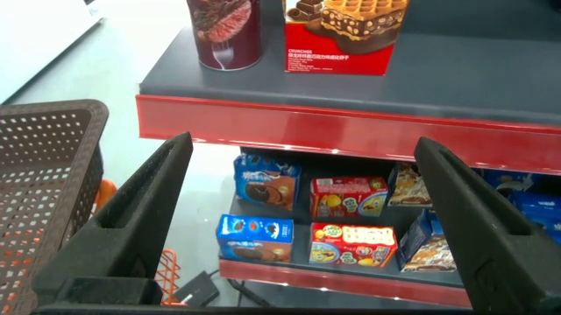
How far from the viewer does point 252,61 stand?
278 millimetres

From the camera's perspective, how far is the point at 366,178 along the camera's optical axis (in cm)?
58.5

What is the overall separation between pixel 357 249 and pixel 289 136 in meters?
0.338

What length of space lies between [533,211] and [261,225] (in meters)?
0.491

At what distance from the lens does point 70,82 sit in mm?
1886

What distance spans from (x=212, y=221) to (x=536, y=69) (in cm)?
111.6

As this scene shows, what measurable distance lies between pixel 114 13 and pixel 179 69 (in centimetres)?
280.7

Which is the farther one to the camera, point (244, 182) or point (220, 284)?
point (220, 284)

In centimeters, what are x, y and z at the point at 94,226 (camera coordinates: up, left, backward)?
(-1.9, 5.2, -8.0)

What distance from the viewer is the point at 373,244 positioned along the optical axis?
50.2 cm

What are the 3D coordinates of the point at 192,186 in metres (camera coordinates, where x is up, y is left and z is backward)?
(-0.120, 0.398, -1.303)

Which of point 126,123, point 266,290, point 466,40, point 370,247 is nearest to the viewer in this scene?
point 466,40

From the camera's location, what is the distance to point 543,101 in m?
0.247

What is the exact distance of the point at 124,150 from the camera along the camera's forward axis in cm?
148.1

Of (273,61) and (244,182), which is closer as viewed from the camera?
(273,61)

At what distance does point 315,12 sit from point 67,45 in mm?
2601

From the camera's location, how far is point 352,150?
26.0 cm

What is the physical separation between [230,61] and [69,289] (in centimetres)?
23.7

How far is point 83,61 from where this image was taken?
2.029 m

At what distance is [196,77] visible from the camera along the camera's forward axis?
0.875ft

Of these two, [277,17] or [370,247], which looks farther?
[370,247]

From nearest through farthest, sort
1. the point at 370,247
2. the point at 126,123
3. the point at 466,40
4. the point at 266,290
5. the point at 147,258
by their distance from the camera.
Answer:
the point at 147,258
the point at 466,40
the point at 370,247
the point at 266,290
the point at 126,123

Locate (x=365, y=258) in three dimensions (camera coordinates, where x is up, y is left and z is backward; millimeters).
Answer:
(-183, -160, -533)
